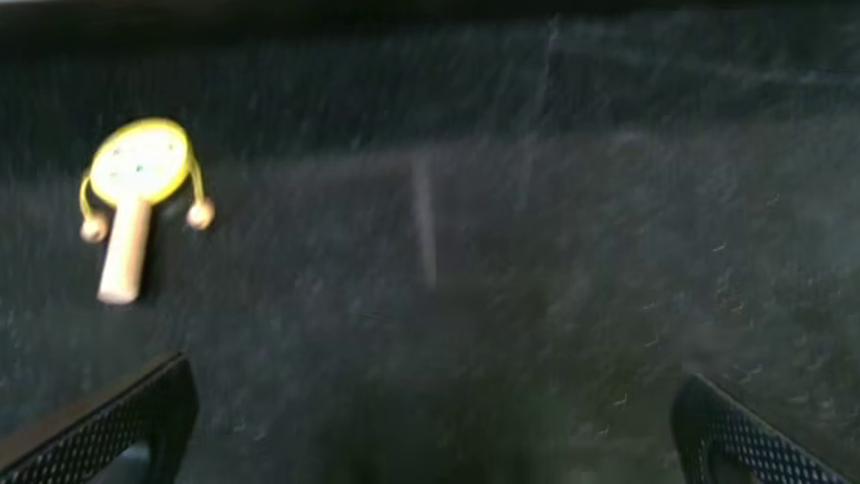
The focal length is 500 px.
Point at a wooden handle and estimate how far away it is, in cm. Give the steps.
Location: (131, 223)
Edge pixels: (116, 302), (137, 197)
Apparent span = √((137 − 116)² + (302 − 197)²) = 107 px
Real span ≈ 5.2 cm
Depth = focal length × real span ÷ apparent span = 500 × 5.2 ÷ 107 = 24.3 cm
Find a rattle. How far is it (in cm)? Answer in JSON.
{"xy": [145, 162], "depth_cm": 25.7}
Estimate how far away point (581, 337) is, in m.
0.224
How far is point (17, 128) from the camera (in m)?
0.290
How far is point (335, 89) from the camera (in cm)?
29.8
